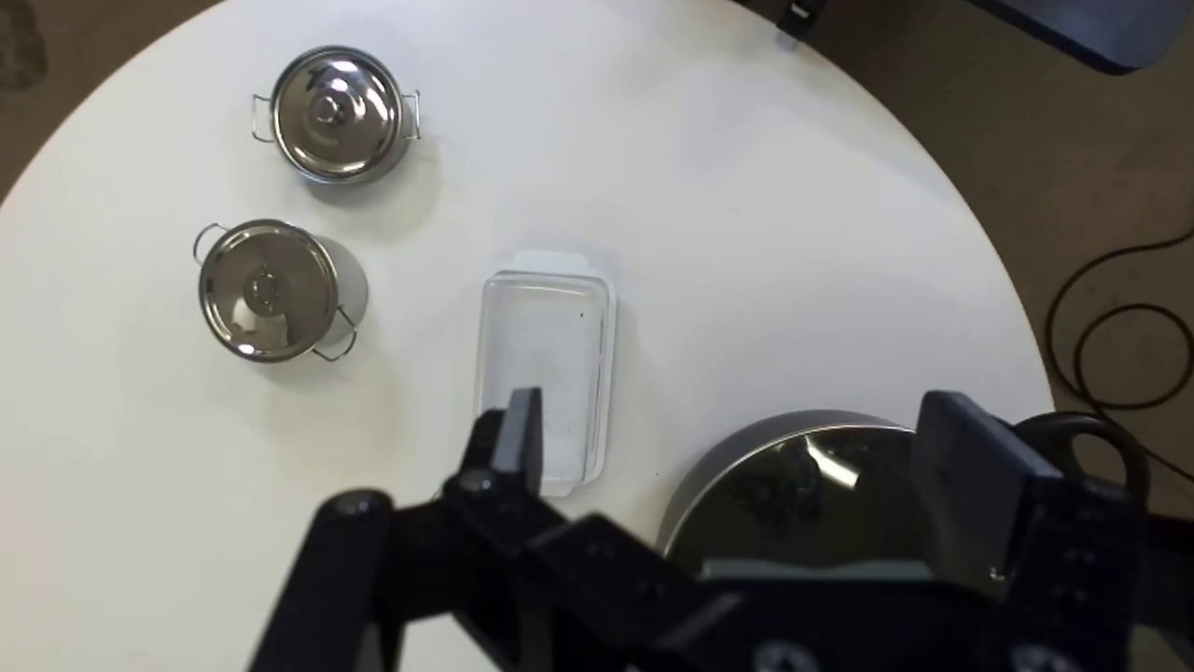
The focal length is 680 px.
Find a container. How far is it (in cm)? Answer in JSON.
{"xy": [284, 287], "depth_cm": 46.9}
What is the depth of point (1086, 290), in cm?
124.1
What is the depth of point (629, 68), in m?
0.51
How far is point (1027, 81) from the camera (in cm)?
123.2
